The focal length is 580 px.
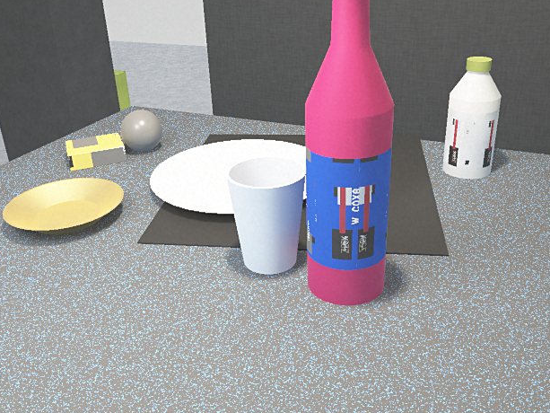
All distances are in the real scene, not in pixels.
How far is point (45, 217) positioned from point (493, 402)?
557 mm

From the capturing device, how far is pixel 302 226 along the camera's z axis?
69.0 centimetres

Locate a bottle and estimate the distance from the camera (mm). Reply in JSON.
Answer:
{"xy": [348, 157], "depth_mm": 485}

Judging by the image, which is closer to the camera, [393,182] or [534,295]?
[534,295]

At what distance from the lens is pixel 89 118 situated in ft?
8.937

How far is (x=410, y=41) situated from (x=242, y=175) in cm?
72.3

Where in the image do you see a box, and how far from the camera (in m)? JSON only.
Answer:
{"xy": [95, 151], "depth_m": 0.876}

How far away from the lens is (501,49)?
3.676ft

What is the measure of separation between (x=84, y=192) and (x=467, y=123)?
518 mm

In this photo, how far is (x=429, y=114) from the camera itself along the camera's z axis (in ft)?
4.051

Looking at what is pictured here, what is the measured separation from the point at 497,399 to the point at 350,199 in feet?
0.629

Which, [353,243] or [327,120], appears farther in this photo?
[353,243]

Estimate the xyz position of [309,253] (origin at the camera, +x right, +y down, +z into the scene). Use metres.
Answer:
(0.033, 0.045, 0.557)

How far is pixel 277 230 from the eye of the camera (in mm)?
573

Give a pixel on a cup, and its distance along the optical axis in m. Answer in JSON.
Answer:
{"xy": [267, 210], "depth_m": 0.558}

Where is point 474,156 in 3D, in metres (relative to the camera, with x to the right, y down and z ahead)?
(0.265, -0.066, 0.780)

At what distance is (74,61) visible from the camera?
101.45 inches

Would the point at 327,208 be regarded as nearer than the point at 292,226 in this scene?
Yes

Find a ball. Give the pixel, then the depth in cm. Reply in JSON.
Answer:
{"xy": [141, 130], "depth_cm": 89.5}

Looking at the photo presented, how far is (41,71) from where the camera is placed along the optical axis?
101.40 inches

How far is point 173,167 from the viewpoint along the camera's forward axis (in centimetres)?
83.7
